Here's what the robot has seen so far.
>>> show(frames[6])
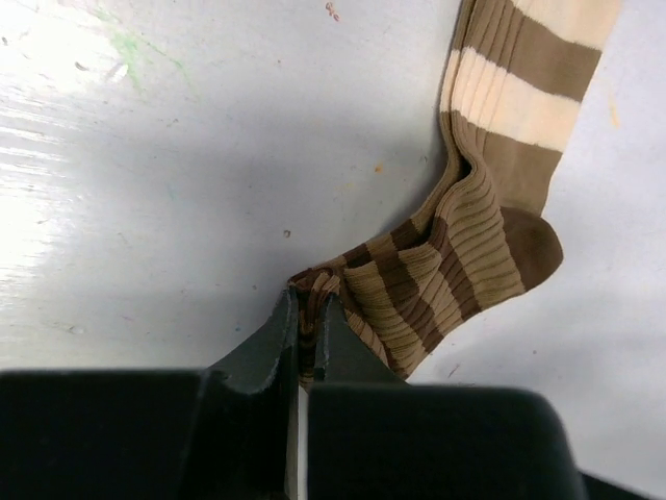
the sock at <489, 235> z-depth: 174 mm
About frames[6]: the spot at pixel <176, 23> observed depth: 116 mm
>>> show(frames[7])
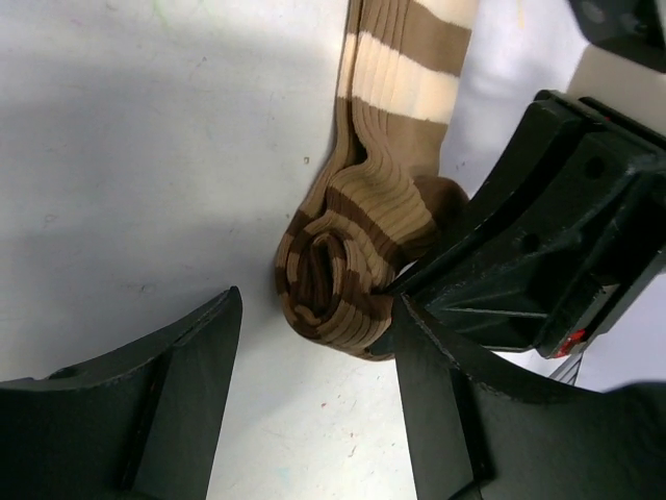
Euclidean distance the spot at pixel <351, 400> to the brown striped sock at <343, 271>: 105 mm
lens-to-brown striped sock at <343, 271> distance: 157 mm
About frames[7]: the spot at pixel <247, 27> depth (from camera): 128 mm
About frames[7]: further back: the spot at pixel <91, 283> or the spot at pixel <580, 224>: The spot at pixel <580, 224>
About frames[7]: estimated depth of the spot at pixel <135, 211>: 120 mm
